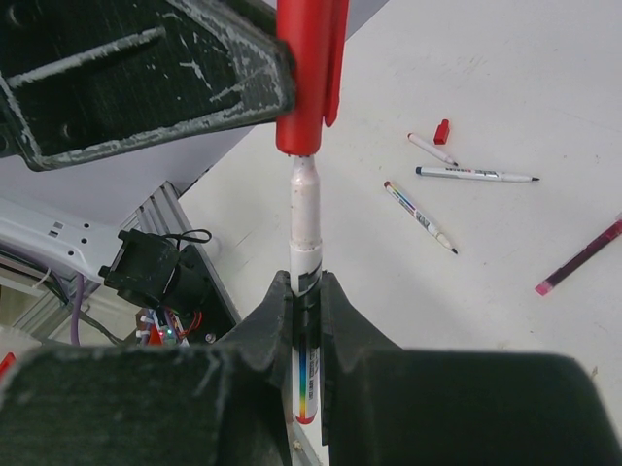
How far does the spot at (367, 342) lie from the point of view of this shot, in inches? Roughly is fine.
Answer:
Approx. 3 in.
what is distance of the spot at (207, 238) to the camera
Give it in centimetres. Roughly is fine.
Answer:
Approx. 61 cm.
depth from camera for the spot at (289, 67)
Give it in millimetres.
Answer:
Approx. 79 mm.
